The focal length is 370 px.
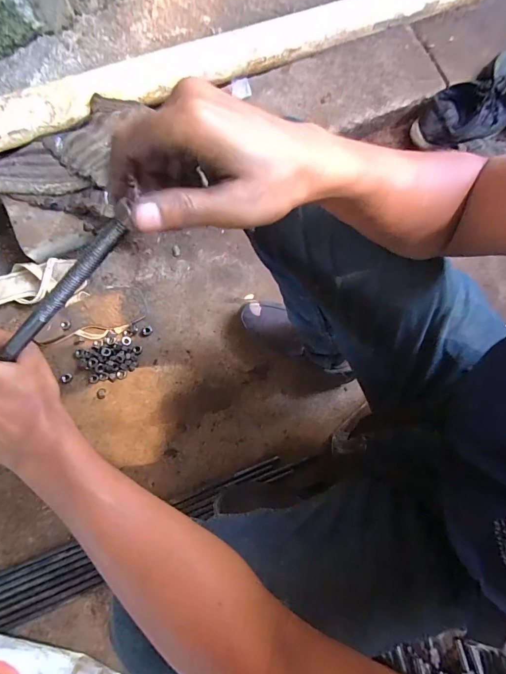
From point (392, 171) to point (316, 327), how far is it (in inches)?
12.82

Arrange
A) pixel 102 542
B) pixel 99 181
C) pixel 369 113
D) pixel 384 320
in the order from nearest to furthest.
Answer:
pixel 102 542
pixel 384 320
pixel 99 181
pixel 369 113

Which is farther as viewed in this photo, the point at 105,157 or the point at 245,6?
the point at 245,6

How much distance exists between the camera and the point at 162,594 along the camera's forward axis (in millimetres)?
238

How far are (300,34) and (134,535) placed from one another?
3.409ft

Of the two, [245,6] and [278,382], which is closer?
[278,382]

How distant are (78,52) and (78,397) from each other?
75.1 cm

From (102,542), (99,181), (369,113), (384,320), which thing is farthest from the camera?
(369,113)

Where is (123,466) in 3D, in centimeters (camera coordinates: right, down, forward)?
(-26.6, 26.8, 72.6)

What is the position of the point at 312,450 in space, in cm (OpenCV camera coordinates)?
(11.7, 23.9, 75.3)

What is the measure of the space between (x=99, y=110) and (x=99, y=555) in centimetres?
84.9

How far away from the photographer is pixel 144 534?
0.834 ft

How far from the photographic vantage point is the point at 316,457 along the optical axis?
750 millimetres

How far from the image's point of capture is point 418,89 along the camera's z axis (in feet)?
2.911

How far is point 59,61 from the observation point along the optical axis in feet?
2.706

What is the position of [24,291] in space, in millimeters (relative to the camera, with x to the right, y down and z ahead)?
(-498, -92, 788)

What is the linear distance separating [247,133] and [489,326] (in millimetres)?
378

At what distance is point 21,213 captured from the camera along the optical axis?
2.528 feet

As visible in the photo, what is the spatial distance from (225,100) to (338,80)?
0.831 metres

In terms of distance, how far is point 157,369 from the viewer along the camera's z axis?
0.778 metres

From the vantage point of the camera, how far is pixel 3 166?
0.787 meters

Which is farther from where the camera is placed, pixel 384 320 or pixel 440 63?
pixel 440 63

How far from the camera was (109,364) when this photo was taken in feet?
2.488
